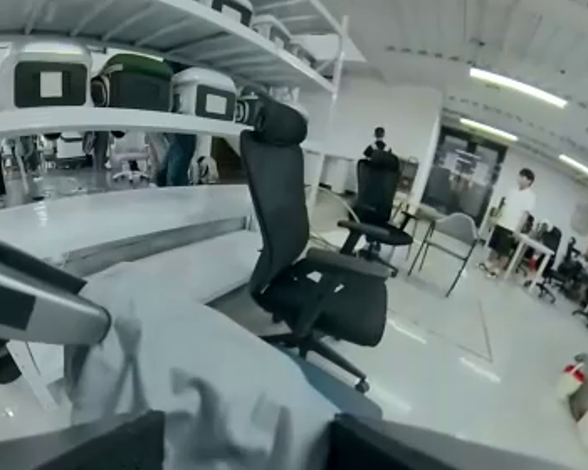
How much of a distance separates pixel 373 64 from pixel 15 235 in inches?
198.16

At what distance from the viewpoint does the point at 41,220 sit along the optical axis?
0.660 metres

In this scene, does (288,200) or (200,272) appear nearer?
(288,200)

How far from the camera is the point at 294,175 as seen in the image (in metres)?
1.120

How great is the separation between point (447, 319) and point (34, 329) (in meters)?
2.395

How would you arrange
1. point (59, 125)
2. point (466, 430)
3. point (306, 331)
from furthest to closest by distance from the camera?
point (466, 430) > point (306, 331) > point (59, 125)

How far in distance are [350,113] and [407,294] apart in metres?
3.907

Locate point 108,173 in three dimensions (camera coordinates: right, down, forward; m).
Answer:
(-2.869, -1.100, 3.415)

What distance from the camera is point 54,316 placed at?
0.093 metres

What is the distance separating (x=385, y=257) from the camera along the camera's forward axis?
270.3 cm

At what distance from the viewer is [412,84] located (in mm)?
4411

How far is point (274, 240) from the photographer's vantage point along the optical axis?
91.2 cm

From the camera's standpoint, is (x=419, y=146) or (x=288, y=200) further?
(x=419, y=146)

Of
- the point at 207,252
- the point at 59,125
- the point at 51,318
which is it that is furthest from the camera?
the point at 207,252

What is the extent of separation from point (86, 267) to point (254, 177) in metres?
1.121

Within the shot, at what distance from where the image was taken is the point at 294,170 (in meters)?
1.132

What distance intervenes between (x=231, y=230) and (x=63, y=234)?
1.608 m

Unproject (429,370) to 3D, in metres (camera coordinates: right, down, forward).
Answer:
(0.844, 0.768, 1.333)

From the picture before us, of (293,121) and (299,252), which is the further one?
(299,252)

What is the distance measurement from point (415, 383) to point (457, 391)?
293 mm

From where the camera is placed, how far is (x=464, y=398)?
1.156 meters

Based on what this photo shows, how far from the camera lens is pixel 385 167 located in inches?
95.31

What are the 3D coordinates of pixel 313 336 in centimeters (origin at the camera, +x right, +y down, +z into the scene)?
(9.8, 45.8, 110.0)
